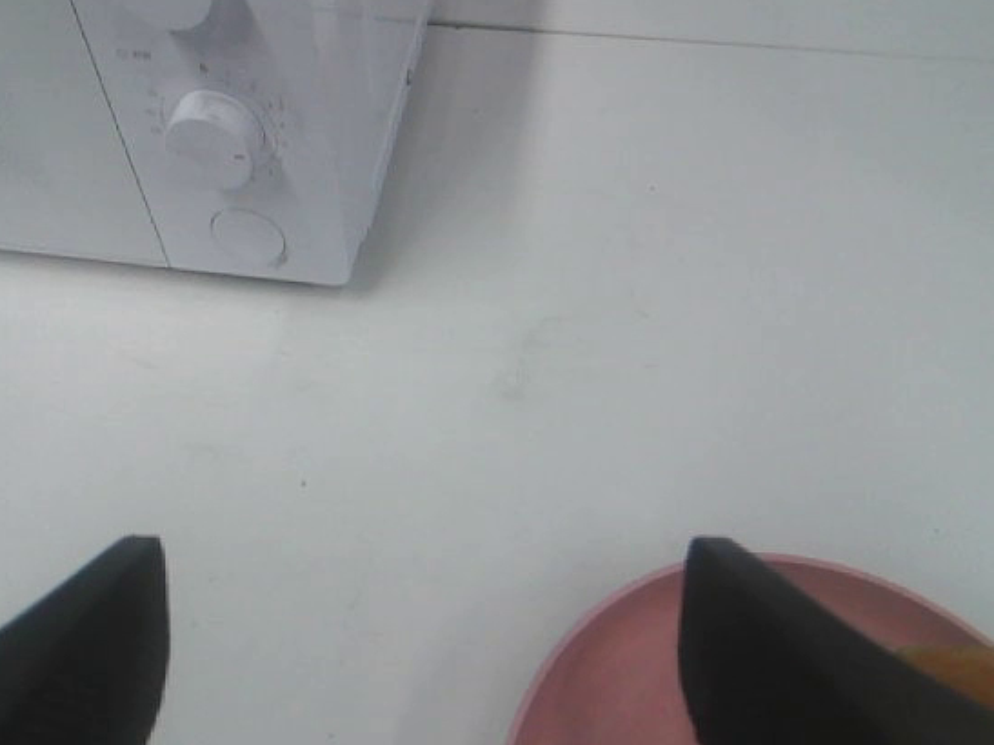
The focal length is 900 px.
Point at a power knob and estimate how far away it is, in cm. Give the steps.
Pixel: (215, 135)
Edge pixels: (188, 173), (243, 103)
Apparent size = sqrt((243 - 188)^2 + (173 - 103)^2) = 89 px
Physical size: about 3.8 cm
Distance = focal length * physical size / apparent size = 900 * 3.8 / 89 = 38.4 cm
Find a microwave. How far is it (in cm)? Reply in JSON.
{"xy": [162, 115], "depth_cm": 37.0}
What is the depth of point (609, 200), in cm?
48.4
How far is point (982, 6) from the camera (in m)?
0.573
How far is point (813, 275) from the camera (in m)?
0.445
